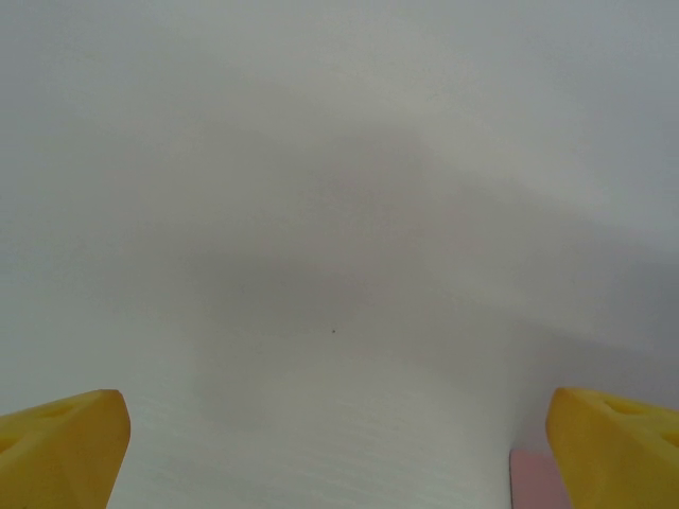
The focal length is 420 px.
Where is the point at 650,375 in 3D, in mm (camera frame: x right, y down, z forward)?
(186, 72, 243)

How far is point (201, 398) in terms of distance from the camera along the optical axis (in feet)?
0.63

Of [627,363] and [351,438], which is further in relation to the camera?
[627,363]

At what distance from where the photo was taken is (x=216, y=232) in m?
0.22

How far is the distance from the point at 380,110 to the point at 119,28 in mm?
167

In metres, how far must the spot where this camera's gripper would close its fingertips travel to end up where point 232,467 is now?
0.12

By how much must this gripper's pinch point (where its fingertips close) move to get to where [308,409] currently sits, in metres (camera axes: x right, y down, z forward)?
(-0.015, 0.040, 0.106)

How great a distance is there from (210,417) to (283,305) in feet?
0.20

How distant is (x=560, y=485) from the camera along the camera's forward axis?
0.692 ft

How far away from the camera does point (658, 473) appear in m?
0.06

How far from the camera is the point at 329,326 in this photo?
0.21 meters

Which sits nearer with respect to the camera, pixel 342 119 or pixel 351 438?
pixel 351 438

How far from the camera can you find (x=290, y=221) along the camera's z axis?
0.754 ft

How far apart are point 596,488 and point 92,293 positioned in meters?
0.20

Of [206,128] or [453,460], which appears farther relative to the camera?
[206,128]

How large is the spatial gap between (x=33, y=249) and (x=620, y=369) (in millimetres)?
322

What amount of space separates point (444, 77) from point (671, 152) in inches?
7.27

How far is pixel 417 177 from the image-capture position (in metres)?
0.26

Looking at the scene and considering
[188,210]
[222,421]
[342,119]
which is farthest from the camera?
[342,119]

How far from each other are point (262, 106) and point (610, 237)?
0.786ft

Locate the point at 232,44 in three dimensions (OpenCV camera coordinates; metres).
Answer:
(-0.065, -0.134, 0.262)

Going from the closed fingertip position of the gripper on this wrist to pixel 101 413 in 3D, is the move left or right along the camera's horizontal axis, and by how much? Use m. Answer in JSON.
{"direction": "left", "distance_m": 0.049}

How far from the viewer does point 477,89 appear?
0.29 metres

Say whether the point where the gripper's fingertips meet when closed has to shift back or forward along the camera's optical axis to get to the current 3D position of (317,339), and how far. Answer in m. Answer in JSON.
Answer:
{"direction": "forward", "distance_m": 0.118}

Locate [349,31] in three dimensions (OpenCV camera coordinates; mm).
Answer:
(10, -154, 286)

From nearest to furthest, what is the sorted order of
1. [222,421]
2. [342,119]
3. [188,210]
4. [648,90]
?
[222,421] < [188,210] < [342,119] < [648,90]

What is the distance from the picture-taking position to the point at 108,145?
22.3cm
